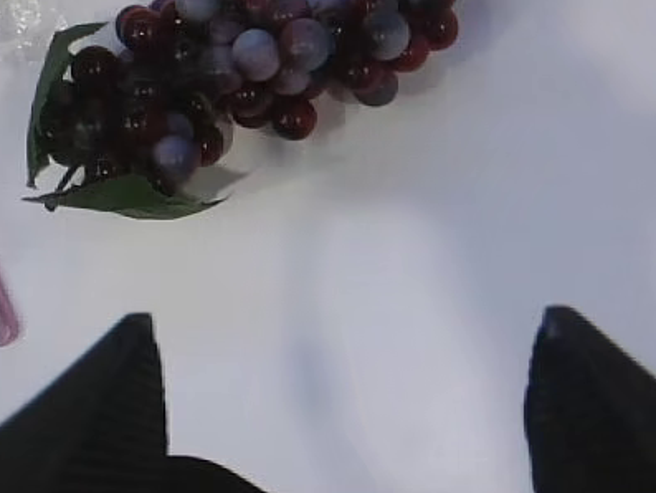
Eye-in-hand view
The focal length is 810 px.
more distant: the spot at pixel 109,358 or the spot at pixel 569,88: the spot at pixel 569,88
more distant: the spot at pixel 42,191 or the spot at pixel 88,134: the spot at pixel 42,191
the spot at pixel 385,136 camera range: 34.1 cm
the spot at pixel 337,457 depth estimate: 34.5 cm
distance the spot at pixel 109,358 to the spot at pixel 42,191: 28.7 cm
